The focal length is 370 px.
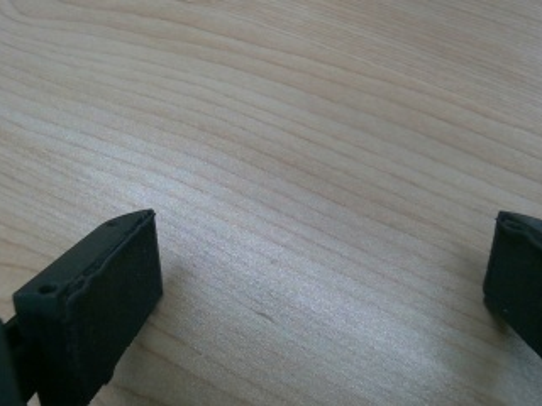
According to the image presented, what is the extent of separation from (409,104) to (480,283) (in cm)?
6.4

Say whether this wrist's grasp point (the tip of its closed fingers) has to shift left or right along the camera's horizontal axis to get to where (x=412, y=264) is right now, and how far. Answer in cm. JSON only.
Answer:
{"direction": "right", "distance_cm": 2.6}

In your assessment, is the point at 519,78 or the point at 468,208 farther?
the point at 519,78

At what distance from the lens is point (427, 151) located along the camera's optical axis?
118 millimetres

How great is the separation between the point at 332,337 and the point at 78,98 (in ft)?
0.392

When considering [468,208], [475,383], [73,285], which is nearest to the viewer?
[73,285]

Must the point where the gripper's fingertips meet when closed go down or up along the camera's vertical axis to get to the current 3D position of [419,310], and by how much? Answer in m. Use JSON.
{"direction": "down", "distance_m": 0.023}

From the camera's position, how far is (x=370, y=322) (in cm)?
9.6

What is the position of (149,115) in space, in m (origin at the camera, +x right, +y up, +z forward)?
(-0.042, 0.031, 0.131)

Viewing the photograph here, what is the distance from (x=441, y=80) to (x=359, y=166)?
0.049 m

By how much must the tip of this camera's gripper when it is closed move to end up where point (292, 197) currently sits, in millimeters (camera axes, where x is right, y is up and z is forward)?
(-8, 8, 2)

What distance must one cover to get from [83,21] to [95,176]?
0.077m

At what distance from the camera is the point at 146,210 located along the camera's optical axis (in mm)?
86

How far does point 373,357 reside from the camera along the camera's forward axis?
9.3cm

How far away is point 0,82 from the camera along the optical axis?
142 millimetres

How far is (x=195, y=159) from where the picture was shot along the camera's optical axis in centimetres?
12.2

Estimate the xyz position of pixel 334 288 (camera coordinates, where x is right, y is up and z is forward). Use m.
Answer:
(0.018, -0.024, 0.101)

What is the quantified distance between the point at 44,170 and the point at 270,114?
0.076m

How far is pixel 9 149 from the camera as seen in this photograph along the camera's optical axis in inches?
5.04

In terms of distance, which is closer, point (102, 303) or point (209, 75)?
point (102, 303)

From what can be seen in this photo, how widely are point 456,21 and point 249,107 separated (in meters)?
0.092

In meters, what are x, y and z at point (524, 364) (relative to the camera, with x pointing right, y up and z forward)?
(0.064, -0.041, 0.090)

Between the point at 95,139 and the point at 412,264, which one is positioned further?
the point at 95,139

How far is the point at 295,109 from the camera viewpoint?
129 mm

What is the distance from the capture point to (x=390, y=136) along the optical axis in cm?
12.2

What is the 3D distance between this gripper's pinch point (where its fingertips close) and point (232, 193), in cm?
2.8

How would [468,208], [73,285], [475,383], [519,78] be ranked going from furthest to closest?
[519,78]
[468,208]
[475,383]
[73,285]
